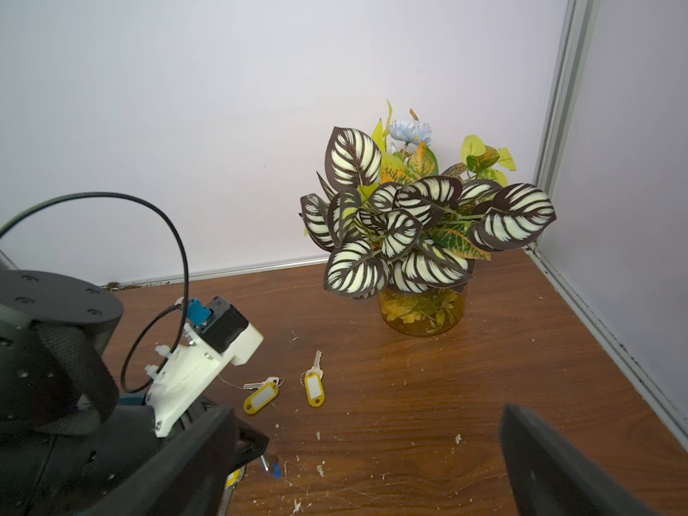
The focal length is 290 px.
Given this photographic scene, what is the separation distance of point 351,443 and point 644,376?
40.9cm

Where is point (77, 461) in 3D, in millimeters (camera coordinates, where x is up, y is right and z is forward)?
(-113, -159, 179)

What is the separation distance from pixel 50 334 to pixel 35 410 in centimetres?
4.2

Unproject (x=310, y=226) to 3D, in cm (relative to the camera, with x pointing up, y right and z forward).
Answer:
(2.9, -3.1, 28.6)

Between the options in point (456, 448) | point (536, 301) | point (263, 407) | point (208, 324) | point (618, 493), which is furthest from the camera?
point (536, 301)

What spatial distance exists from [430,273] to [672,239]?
334 millimetres

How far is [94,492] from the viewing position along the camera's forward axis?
0.603 feet

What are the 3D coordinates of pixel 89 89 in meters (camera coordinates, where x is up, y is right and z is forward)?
(0.269, -0.435, 0.518)

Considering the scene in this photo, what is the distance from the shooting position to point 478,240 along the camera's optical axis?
0.28 meters

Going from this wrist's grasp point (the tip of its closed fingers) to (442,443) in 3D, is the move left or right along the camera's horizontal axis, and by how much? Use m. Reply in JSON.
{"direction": "right", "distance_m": 0.105}

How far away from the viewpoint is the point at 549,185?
547 mm

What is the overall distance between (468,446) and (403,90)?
1.652ft

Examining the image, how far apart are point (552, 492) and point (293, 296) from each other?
1.758 ft

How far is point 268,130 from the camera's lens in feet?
1.77

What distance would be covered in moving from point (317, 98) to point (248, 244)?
1.066 feet

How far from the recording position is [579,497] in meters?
0.06

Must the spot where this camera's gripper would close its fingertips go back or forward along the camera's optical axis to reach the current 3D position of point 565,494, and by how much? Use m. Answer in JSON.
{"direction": "back", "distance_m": 0.029}

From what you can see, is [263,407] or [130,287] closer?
[263,407]

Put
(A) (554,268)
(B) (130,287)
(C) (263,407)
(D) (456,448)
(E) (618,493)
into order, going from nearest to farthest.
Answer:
(E) (618,493) < (D) (456,448) < (C) (263,407) < (A) (554,268) < (B) (130,287)

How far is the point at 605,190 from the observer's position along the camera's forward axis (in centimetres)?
42.7

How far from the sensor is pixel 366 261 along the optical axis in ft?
0.89

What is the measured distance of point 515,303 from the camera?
1.532 ft

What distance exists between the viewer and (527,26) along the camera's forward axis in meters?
0.45

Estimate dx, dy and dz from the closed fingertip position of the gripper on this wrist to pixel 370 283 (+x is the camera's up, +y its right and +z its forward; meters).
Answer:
(0.030, 0.015, 0.168)

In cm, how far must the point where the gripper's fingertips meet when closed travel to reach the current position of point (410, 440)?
29.3

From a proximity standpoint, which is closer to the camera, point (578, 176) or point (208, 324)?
point (208, 324)

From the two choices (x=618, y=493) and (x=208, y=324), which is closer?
(x=618, y=493)
